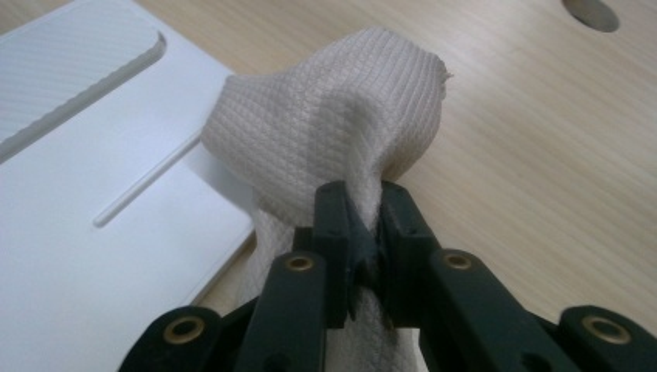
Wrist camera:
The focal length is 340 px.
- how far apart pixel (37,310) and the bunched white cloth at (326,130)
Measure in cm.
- About 9.4 cm.
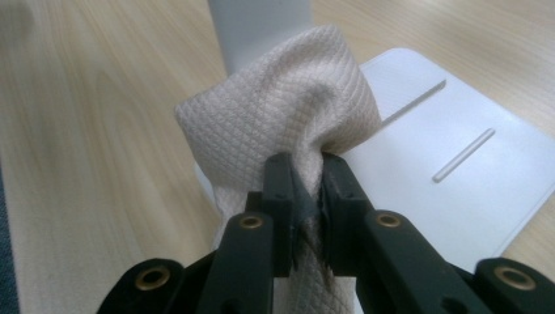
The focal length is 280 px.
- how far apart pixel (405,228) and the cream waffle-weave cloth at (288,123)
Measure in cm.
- About 4.6 cm.
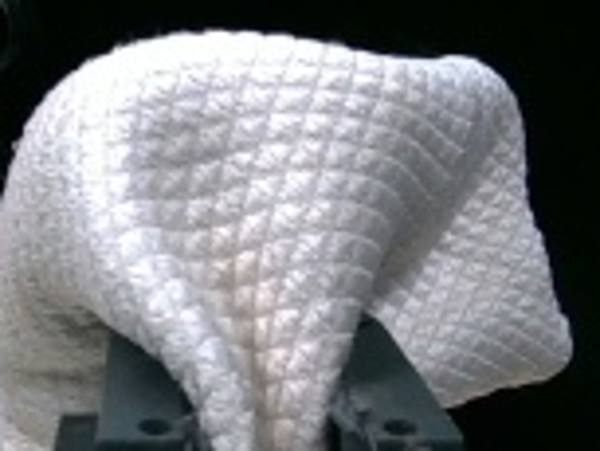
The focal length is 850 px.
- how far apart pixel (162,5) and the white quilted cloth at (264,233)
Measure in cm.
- About 123.9 cm.
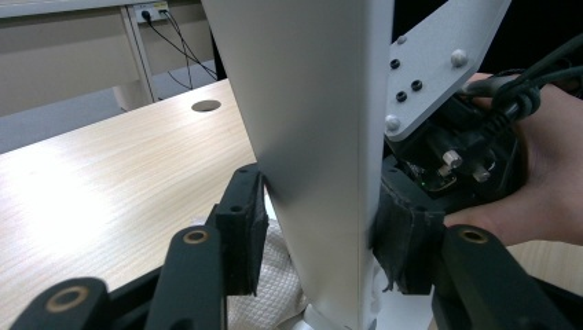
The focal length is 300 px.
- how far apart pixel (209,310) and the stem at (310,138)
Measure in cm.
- About 4.1 cm.
